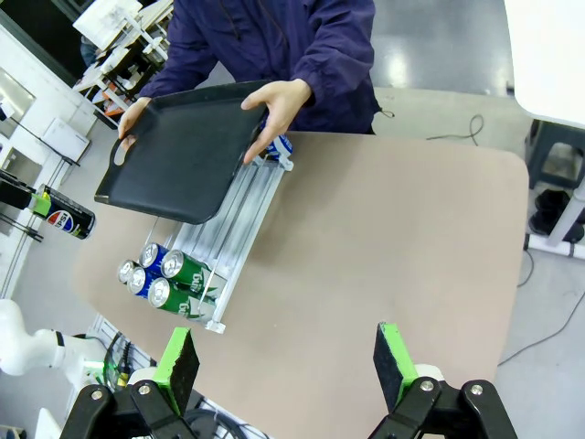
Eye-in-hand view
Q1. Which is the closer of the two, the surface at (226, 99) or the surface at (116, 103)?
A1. surface at (226, 99)

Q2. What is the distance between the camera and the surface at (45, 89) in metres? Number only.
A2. 3.18

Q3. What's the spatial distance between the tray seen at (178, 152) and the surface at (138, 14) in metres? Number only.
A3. 3.07

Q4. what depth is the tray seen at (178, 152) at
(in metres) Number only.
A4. 0.60

